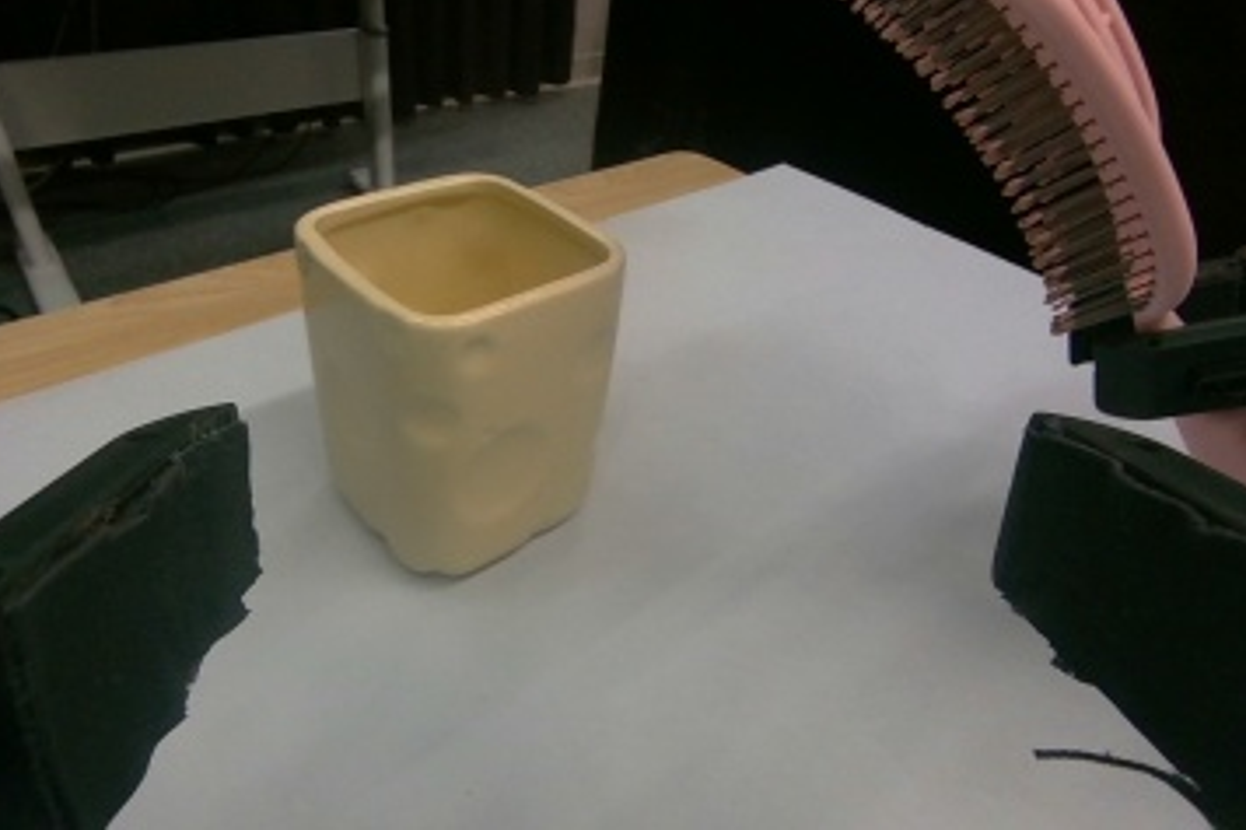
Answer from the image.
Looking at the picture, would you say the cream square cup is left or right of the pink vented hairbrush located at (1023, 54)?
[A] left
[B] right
A
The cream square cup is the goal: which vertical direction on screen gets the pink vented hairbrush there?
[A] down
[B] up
A
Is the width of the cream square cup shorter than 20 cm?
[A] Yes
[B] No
A
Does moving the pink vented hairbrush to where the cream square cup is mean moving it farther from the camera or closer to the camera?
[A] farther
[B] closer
A
